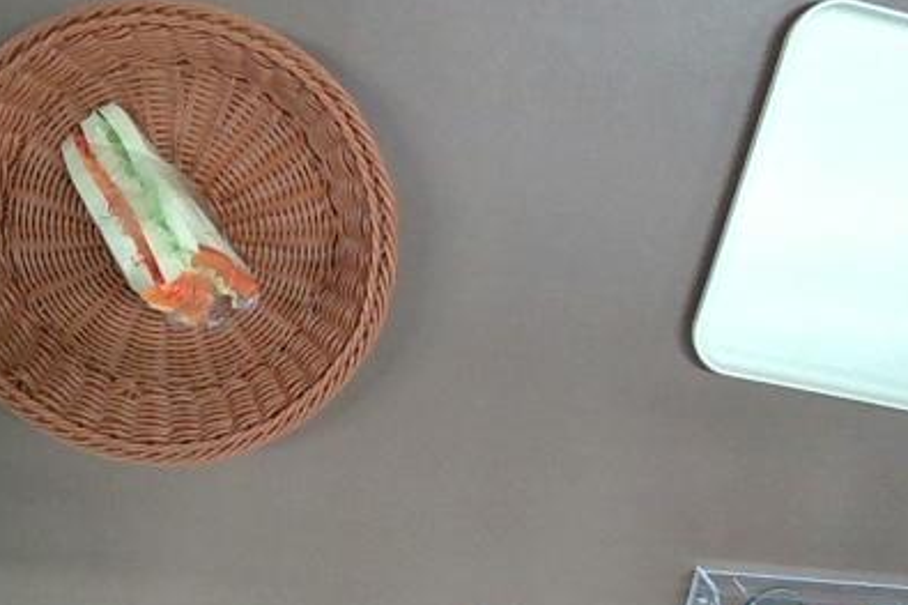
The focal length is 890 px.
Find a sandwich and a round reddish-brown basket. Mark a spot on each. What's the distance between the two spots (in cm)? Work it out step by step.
Sandwich: pixel (152, 219), depth ≈ 53.5 cm
Round reddish-brown basket: pixel (299, 90), depth ≈ 54.2 cm
Difference in the image plane ≈ 11.8 cm
Depth difference = 54.2 - 53.5 = 0.7 cm
Straight-line distance = sqrt(difference in the image plane^2 + depth difference^2) = sqrt(11.8^2 + 0.7^2) = 11.8 cm
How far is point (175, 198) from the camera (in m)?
0.539
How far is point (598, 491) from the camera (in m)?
0.655
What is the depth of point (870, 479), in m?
0.664
